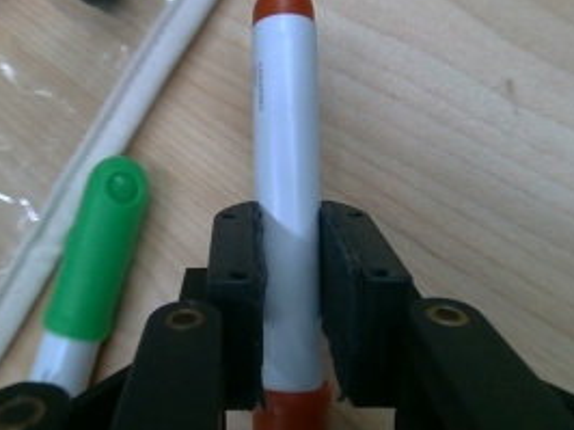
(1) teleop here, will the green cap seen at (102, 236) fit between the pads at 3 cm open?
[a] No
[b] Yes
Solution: b
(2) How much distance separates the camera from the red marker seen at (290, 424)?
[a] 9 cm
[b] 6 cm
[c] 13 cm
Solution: a
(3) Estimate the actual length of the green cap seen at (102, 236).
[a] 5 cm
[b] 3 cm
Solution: a
